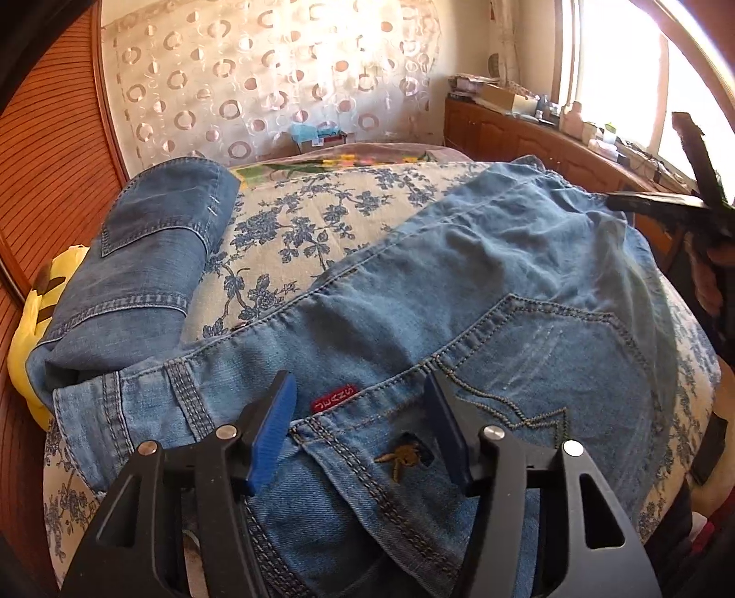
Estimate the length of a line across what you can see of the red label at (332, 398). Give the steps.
True size: about 2.3 cm
Opposite edges: (309, 409), (357, 387)
Size in pixels = sqrt((357 - 309)^2 + (409 - 387)^2) = 53 px
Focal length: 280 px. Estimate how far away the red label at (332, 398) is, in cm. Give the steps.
Distance = focal length * true size / size in pixels = 280 * 2.3 / 53 = 12.2 cm
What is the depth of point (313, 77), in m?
1.42
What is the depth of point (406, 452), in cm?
9.9
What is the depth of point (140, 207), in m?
0.19
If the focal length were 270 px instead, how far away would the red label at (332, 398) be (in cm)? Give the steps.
Distance = focal length * true size / size in pixels = 270 * 2.3 / 53 = 11.7 cm
